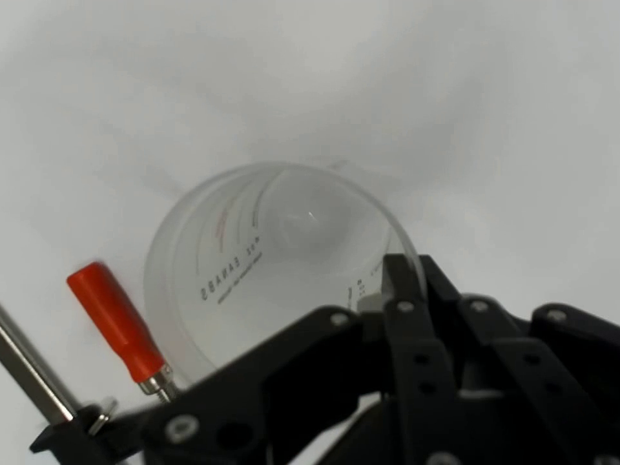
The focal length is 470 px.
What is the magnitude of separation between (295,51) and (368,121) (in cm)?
5.7

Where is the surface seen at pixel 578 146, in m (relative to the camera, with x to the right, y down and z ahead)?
(0.160, -0.051, 0.278)

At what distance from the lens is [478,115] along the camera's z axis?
0.904 ft

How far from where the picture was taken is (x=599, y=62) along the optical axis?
266 millimetres

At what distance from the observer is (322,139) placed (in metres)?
0.283

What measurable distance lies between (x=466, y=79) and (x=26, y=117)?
0.850ft

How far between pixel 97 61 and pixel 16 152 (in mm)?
76

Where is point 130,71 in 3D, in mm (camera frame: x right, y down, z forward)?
(-103, -93, 277)

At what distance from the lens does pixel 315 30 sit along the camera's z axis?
268 millimetres

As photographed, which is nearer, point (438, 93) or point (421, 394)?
point (421, 394)

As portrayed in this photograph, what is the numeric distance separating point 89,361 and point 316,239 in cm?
19.1

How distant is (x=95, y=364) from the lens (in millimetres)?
326

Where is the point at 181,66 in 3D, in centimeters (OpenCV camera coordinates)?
(-7.4, -9.6, 27.5)

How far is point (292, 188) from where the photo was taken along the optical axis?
0.242m

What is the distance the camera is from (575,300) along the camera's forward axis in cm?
30.3

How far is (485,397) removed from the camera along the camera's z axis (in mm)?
95

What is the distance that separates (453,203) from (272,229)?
0.383ft

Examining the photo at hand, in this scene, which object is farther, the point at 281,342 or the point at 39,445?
the point at 39,445

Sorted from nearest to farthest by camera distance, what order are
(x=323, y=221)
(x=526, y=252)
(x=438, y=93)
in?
(x=323, y=221) → (x=438, y=93) → (x=526, y=252)

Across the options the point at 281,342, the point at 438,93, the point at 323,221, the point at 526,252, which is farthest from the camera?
the point at 526,252

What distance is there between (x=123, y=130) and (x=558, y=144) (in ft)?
0.849

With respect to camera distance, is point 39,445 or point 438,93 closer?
point 438,93

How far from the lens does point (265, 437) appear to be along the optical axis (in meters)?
0.087
